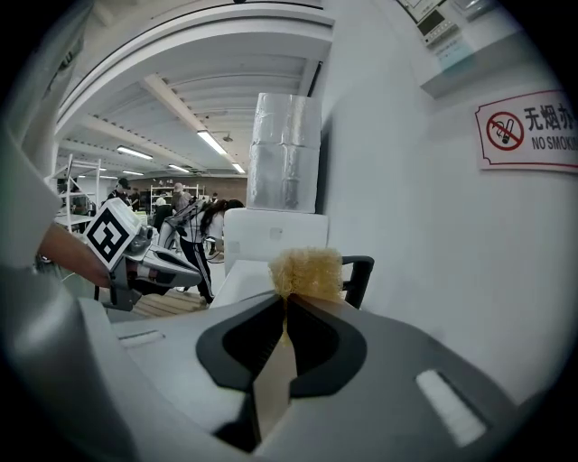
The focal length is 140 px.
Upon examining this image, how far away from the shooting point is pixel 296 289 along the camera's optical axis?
0.365 feet

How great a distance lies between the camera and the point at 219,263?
2705mm

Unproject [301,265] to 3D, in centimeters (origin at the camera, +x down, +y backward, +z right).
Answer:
(3.3, -11.4, 1.2)

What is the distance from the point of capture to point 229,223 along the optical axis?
2.030 feet

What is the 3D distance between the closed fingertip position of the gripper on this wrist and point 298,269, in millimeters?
25

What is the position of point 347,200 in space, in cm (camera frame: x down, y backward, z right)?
(-10.7, -50.3, 23.5)

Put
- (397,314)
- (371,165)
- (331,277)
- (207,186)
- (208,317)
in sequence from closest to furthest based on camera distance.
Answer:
(208,317), (331,277), (397,314), (371,165), (207,186)

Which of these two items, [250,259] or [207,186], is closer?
[250,259]

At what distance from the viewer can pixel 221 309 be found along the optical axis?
7.4cm

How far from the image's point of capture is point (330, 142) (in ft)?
2.196

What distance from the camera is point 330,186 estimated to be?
2.136 feet

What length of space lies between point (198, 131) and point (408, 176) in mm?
3046

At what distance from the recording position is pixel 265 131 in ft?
2.012

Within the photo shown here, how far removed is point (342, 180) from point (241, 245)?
0.550 meters

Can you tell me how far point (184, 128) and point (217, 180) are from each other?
1876 millimetres

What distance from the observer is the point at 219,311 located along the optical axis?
0.234 feet

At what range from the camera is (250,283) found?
44.2cm

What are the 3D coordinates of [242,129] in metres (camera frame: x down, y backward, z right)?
(-2.075, -2.412, -0.946)

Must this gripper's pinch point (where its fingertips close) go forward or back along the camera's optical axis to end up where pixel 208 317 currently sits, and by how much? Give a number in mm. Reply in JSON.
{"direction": "back", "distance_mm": 43}

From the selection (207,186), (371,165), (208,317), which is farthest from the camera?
(207,186)

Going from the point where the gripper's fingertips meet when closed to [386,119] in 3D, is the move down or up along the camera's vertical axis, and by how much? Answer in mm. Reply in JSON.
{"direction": "up", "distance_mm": 363}

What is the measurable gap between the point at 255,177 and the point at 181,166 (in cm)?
477.6

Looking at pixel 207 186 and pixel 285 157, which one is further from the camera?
pixel 207 186

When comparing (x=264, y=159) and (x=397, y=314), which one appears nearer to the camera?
(x=397, y=314)

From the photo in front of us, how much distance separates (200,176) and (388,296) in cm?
507.6

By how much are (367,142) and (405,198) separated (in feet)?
0.848

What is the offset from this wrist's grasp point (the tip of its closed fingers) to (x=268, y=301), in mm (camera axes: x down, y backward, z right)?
(3, 11, -7)
